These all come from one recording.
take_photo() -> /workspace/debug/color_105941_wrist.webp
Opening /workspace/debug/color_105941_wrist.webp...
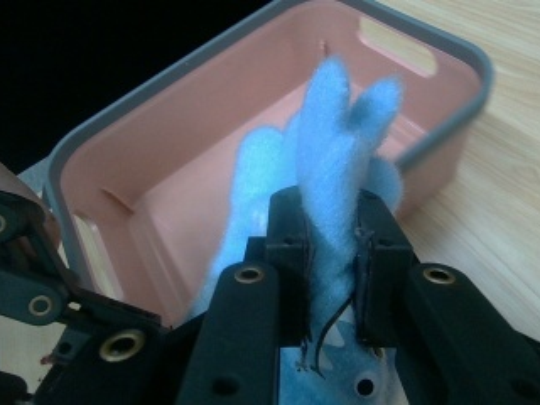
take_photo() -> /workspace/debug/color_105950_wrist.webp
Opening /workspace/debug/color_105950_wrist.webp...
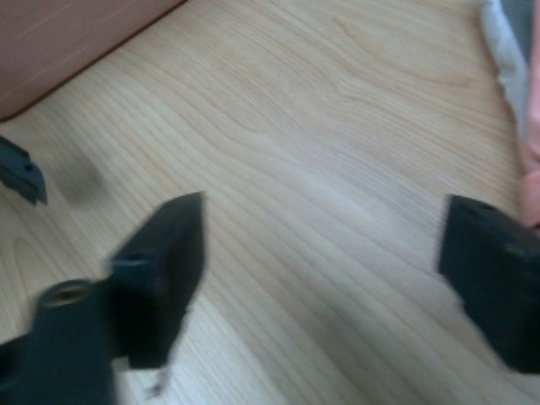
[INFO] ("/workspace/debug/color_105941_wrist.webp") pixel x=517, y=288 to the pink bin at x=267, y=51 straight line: 267 mm
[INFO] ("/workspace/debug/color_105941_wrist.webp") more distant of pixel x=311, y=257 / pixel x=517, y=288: pixel x=517, y=288
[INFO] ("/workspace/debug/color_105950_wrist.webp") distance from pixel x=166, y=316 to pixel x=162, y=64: 219 mm
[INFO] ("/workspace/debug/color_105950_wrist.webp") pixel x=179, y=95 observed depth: 228 mm
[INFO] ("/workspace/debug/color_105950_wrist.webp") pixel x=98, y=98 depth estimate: 243 mm
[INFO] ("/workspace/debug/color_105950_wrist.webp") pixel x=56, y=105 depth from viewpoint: 248 mm
